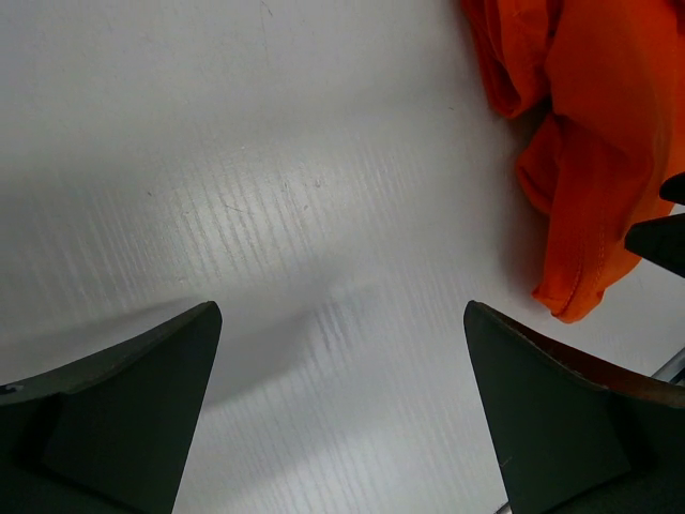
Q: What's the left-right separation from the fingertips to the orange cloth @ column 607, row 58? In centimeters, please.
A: About 12.1 centimeters right, I think.
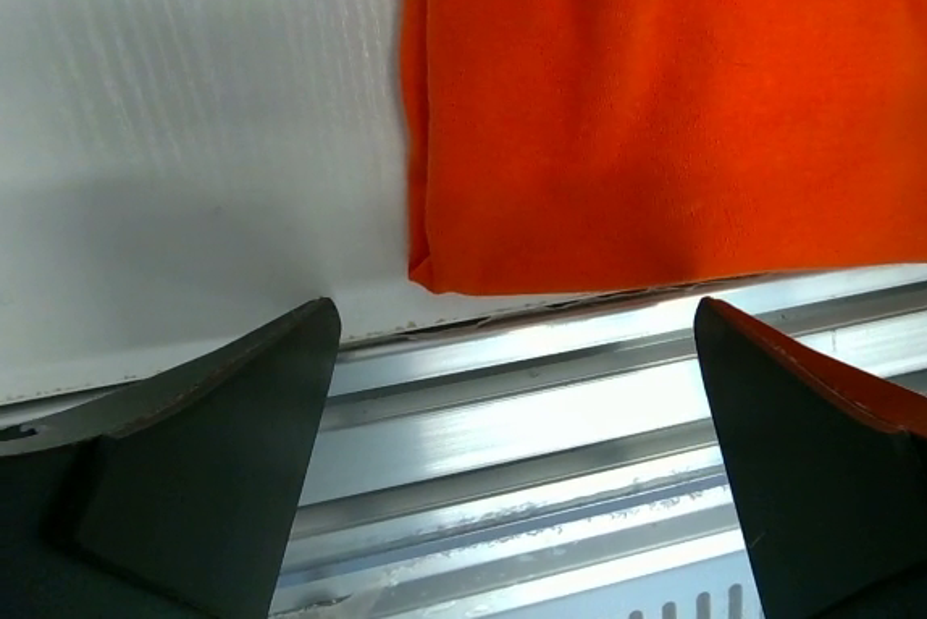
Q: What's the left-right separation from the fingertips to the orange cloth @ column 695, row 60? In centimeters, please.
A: About 4.6 centimeters right, I think.
